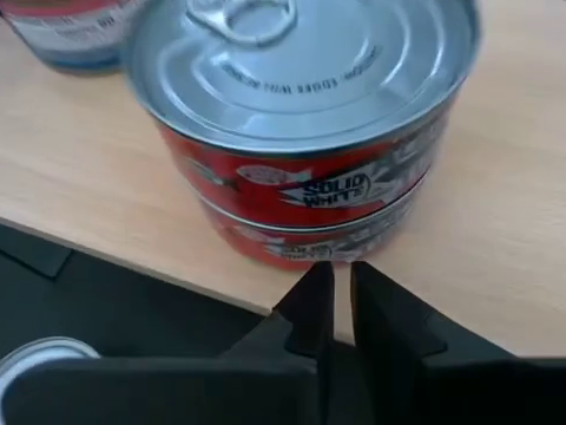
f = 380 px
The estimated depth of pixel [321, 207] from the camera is 10 centimetres.
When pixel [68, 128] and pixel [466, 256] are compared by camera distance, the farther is pixel [68, 128].
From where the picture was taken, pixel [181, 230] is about 15 centimetres away.
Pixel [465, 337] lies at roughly 6 centimetres from the camera.
